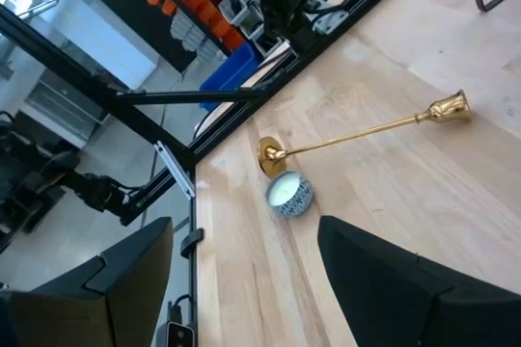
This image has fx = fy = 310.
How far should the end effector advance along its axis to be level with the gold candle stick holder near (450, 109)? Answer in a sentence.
In the gripper's forward direction, the gap from the tips to the gold candle stick holder measures 22.2 cm.
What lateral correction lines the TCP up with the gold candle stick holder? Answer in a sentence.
Laterally, the gold candle stick holder lies away from the gripper tips by 22.8 cm right.
